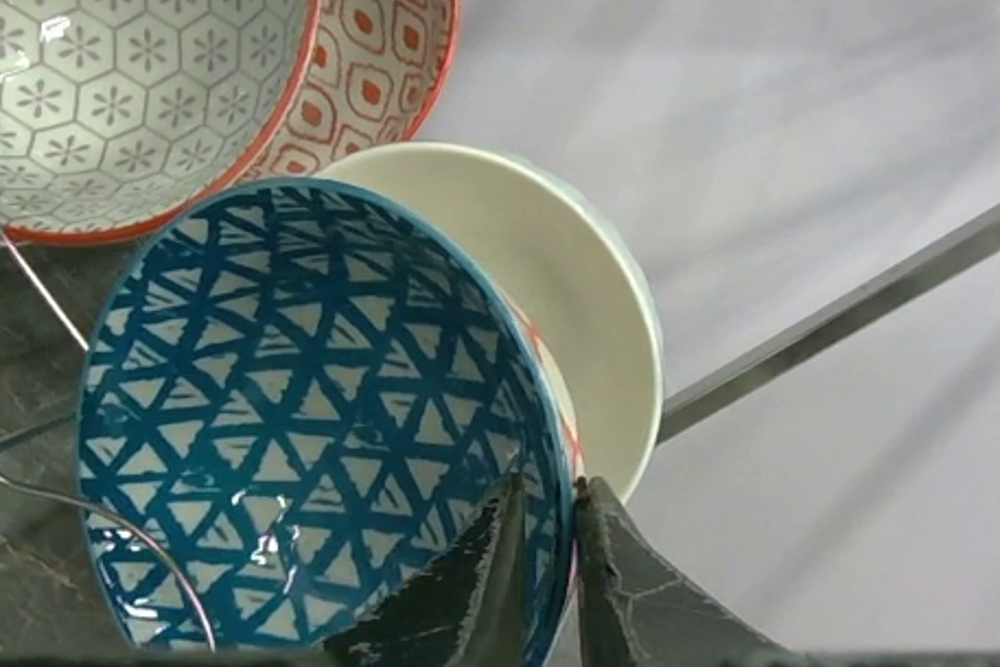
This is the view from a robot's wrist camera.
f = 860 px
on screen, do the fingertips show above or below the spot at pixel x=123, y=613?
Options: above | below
above

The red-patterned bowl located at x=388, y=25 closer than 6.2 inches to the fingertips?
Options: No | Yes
No

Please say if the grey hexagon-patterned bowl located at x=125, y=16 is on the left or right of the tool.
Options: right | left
left

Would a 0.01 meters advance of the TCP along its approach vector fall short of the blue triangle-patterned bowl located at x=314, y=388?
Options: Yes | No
Yes

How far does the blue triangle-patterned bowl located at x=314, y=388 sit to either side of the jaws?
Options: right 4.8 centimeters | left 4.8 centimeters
left 4.8 centimeters

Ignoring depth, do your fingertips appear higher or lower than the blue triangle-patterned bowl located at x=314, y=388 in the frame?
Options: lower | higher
lower

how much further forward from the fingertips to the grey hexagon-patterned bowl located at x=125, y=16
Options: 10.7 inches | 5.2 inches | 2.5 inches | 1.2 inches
5.2 inches

